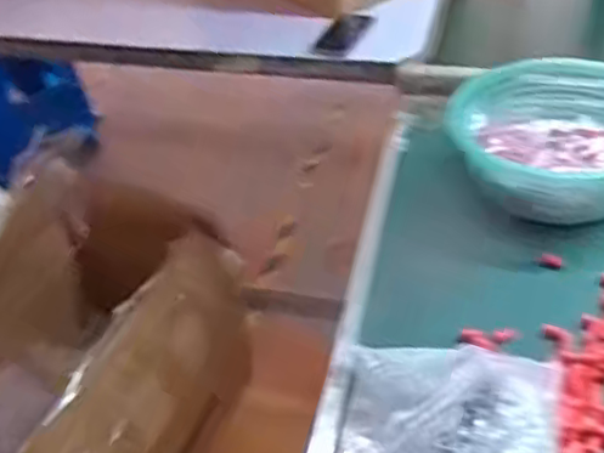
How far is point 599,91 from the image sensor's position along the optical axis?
1.002 metres

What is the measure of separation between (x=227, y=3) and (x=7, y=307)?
3.245 ft

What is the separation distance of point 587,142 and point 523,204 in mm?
131

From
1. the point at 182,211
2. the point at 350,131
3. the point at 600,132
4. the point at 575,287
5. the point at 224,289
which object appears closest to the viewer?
the point at 575,287

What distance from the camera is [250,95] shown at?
2.345 meters

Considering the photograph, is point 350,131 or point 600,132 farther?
point 350,131

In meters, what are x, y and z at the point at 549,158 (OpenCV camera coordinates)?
(0.303, -0.083, 0.919)

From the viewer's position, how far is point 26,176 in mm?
1480

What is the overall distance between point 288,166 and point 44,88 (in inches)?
31.76

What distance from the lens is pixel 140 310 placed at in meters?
1.223

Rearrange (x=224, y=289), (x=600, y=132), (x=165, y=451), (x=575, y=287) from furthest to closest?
(x=224, y=289), (x=165, y=451), (x=600, y=132), (x=575, y=287)

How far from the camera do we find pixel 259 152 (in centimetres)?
232.9

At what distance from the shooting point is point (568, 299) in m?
0.848

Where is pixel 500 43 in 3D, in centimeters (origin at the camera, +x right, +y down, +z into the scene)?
(54.2, -50.2, 206.2)

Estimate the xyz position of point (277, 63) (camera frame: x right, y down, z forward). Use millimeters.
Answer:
(-47, -315, 1469)

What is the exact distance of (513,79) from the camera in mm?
1015

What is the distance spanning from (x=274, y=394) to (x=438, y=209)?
3.685 ft

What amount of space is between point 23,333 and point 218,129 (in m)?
1.015

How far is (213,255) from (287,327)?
597mm

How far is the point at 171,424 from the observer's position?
130.5 centimetres

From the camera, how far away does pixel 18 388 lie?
1.415 meters

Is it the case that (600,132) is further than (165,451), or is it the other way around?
(165,451)

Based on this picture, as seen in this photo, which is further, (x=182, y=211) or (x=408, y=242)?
(x=182, y=211)
